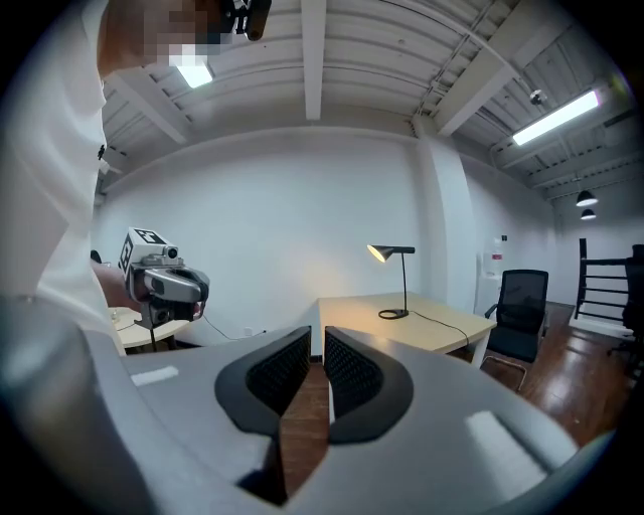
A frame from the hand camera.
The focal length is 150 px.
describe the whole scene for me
A wrist or hand-held gripper camera looks out over a white-walled room with a dark wood floor and a white beamed ceiling. A light wood table holds a lit black desk lamp, with a black mesh-back chair to its right. On the left, someone in a white top is next to another gripper-like device with a black-and-white marker on it.
How far from the camera would you say the surface at 386,274 is? (in cm)
134 cm.
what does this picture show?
A fisheye view past two black gripper fingers toward a table with a black lamp in an office-like room, with a person in white at the left edge.
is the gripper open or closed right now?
The gripper is slightly open, with a narrow gap between the two black fingers.
I'd like the distance from the camera to the lamp at 389,250. (in cm)
85 cm.
I'd like the distance from the camera to the surface at 360,174. (in cm)
138 cm.
